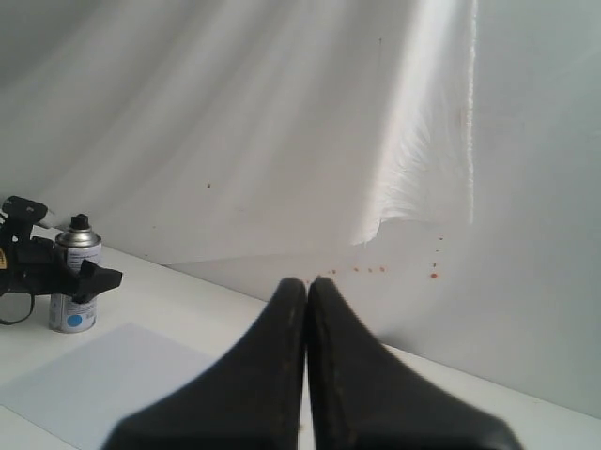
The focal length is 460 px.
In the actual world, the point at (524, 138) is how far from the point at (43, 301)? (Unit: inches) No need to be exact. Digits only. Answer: 29
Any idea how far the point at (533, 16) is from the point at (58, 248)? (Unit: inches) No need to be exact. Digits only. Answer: 27
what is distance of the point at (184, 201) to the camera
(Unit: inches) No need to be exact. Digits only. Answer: 34
